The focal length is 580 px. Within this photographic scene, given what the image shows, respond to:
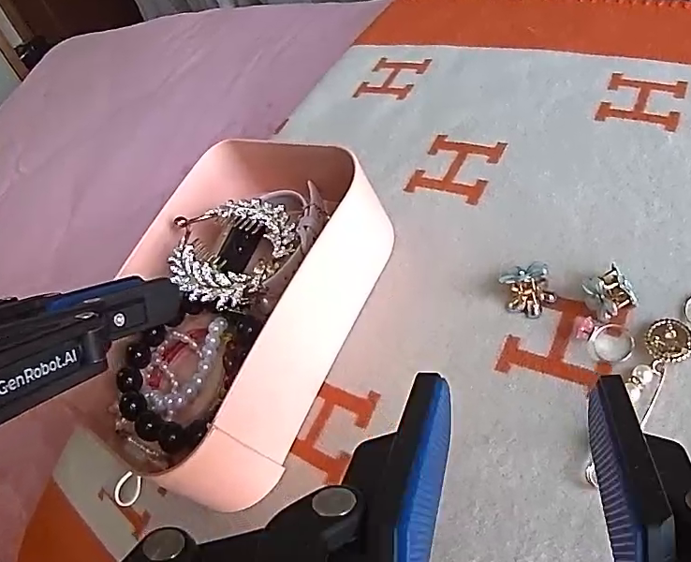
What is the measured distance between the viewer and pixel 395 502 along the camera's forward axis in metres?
0.080

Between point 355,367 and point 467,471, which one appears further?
point 355,367

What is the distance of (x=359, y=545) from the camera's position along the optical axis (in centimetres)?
7.5

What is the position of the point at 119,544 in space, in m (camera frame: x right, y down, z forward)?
(-0.127, 0.133, 0.263)

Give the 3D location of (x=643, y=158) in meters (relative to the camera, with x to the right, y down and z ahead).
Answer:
(0.141, -0.060, 0.244)

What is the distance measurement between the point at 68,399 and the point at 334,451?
15.8 centimetres

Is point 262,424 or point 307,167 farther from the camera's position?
point 307,167

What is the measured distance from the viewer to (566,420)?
195 millimetres

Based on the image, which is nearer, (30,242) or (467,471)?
(467,471)

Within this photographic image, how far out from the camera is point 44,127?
117.9cm

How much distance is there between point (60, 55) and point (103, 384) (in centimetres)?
167.3

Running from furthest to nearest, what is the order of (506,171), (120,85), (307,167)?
(120,85) > (307,167) > (506,171)

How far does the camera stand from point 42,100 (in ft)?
4.421

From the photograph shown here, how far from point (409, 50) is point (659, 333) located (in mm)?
285

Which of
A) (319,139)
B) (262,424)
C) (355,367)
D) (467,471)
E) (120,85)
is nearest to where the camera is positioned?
(467,471)

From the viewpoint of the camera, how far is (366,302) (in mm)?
273

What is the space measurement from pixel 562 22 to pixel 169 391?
1.093 ft

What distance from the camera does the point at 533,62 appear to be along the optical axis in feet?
1.059

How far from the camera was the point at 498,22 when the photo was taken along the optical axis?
1.203 ft

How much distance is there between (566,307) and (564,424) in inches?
2.02

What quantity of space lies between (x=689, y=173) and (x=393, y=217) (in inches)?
5.92

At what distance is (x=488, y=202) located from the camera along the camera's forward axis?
0.895 ft

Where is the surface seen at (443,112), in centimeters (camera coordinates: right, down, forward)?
(5.6, -10.1, 33.0)
